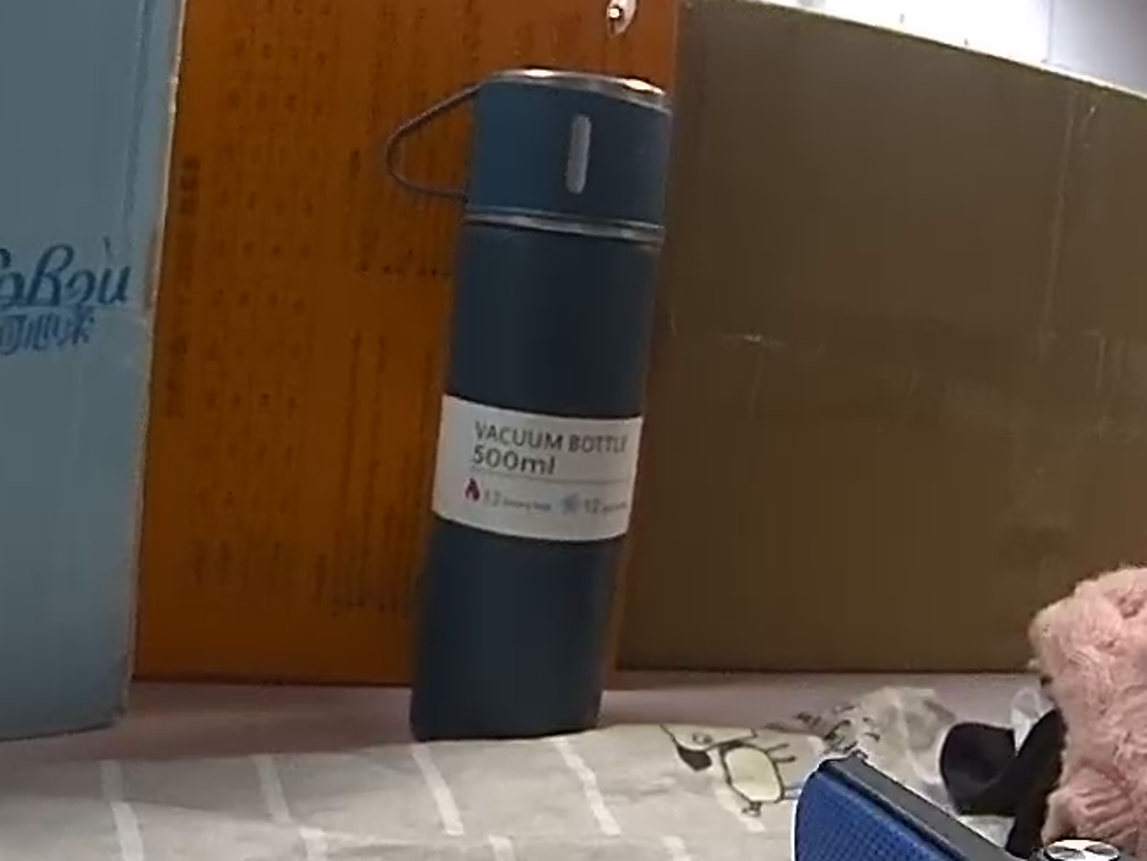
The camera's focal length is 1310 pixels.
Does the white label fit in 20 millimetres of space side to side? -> no
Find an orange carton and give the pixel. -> x=302, y=339
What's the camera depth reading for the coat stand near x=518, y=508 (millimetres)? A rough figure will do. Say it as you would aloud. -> not found
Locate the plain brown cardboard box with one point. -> x=986, y=374
